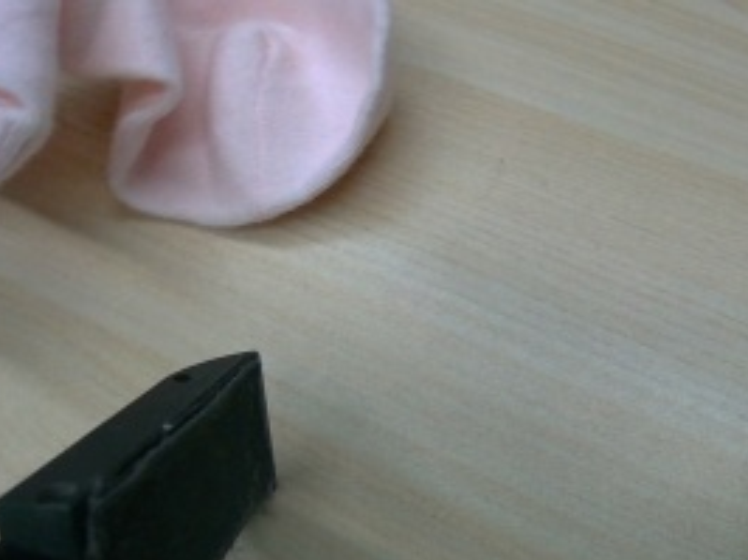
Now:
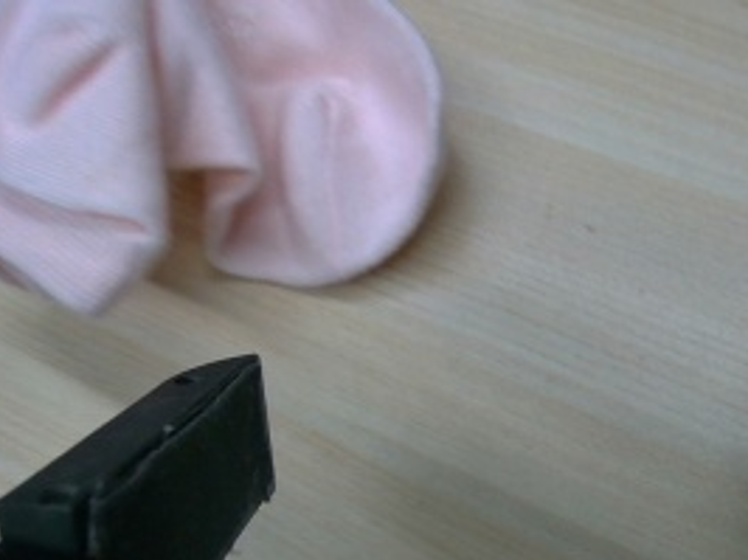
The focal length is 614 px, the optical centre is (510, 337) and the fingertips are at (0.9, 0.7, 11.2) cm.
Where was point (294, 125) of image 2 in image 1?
[226, 54]
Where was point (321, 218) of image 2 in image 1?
[247, 149]
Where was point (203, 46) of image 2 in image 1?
out of view
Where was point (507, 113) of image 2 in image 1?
[458, 72]
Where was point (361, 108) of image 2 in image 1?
[305, 54]
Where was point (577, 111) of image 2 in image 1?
[532, 73]
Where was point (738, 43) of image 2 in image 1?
[697, 23]
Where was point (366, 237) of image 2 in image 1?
[297, 173]
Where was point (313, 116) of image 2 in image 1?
[249, 48]
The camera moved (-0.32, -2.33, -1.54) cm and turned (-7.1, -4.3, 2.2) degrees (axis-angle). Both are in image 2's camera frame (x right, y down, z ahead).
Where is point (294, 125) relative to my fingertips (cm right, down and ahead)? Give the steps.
Match in image 1: (226, 54)
Lens distortion: small
Without the rotation = (226, 54) rotated by (7.1, 4.3, -2.2) degrees = (251, -22)
Shift in y = -22 − 125 = -147 px
Pixels from centre = -22 − 337 = -359 px
Depth = (focal length × move down − pixels from centre × move ahead) / shift = (614 × (-2.33) − (-359) × (-1.54)) / (-147) = (-1430.62 − 552.86) / (-147) = -1983.48 / (-147) = 13.5 cm
Right of the camera = (x − centre x) × depth / focal length = (294 − 510) × 13.5 / 614 = -4.7 cm
Down from the camera = (y − centre y) × depth / focal length = (125 − 337) × 13.5 / 614 = -4.7 cm
Offset = (right, down, depth) − fingertips = (-4.7, -4.7, 13.5) − (0.9, 0.7, 11.2) = (-5.6, -5.4, 2.3) cm
Would closing now pinch that exact spot? no
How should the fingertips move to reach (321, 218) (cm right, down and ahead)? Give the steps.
Match in image 1: (247, 149)
Lens distortion: small
Without the rotation = (247, 149) rotated by (7.1, 4.3, -2.2) degrees = (281, 79)
Shift in y = 79 − 218 = -139 px
Pixels from centre = 79 − 337 = -258 px
Depth = (focal length × move down − pixels from centre × move ahead) / shift = (614 × (-2.33) − (-258) × (-1.54)) / (-139) = (-1430.62 − 397.32) / (-139) = -1827.94 / (-139) = 13.2 cm
Right of the camera = (x − centre x) × depth / focal length = (321 − 510) × 13.2 / 614 = -4.1 cm
Down from the camera = (y − centre y) × depth / focal length = (218 − 337) × 13.2 / 614 = -2.6 cm
Offset = (right, down, depth) − fingertips = (-4.1, -2.6, 13.2) − (0.9, 0.7, 11.2) = (-5.0, -3.3, 2.0) cm
Would closing now pinch that exact spot? no
